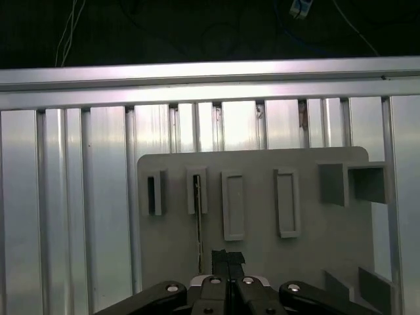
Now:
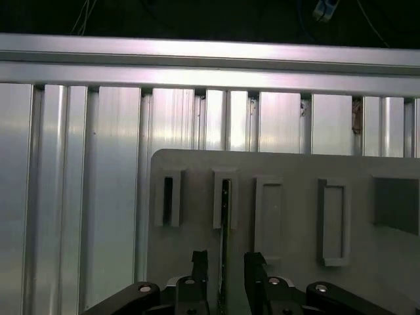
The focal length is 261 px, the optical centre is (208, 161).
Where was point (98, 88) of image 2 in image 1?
[90, 108]
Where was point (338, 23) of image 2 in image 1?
[315, 19]
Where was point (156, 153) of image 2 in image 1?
[140, 158]
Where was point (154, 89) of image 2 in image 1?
[135, 106]
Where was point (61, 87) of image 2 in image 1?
[59, 110]
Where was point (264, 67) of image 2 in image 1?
[224, 81]
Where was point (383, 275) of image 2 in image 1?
[331, 242]
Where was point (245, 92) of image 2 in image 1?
[210, 103]
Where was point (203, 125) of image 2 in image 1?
[177, 132]
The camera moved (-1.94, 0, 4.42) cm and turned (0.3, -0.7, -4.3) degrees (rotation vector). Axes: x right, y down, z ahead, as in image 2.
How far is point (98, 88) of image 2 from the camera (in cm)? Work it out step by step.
Match in image 1: (90, 108)
Lens distortion: small
Without the rotation = (90, 108) rotated by (-0.3, 0.7, 4.3) degrees = (98, 101)
Disparity in y = 101 − 88 = 13 px
Pixels from centre = 101 − 161 = -60 px
Depth = (focal length × move down − pixels from centre × move ahead) / disparity = (261 × 0 − (-60) × 4.42) / 13 = (0 − (-265.2)) / 13 = 265.2 / 13 = 20.4 cm
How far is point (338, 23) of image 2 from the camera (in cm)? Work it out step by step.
Match in image 1: (315, 19)
Lens distortion: small
Without the rotation = (315, 19) rotated by (-0.3, 0.7, 4.3) degrees = (329, 29)
Disparity in x = 329 − 338 = -9 px, too small to triangulate
Estimated depth ≈ 104.7 cm
